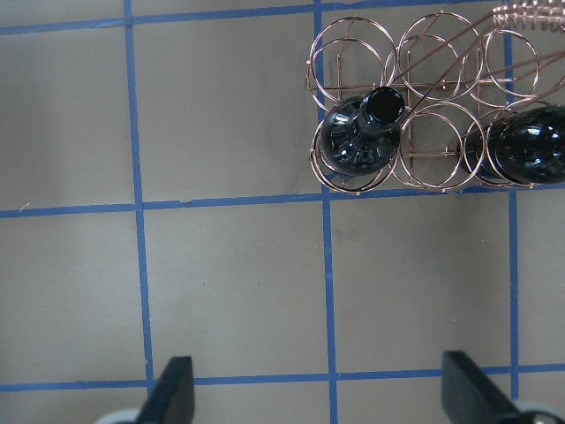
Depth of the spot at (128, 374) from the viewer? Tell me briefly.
The spot at (128, 374) sits 54.7cm from the camera.
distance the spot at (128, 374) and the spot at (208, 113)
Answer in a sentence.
From the spot at (128, 374) to the spot at (208, 113) it is 36.4cm.
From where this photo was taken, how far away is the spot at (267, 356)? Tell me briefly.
The camera depth at the spot at (267, 356) is 54.0cm.
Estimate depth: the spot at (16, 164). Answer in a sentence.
The z-distance from the camera to the spot at (16, 164) is 53.5cm.
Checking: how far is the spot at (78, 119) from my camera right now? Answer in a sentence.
The distance from the camera to the spot at (78, 119) is 52.9cm.
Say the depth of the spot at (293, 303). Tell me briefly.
The spot at (293, 303) appears at a camera distance of 53.5cm.
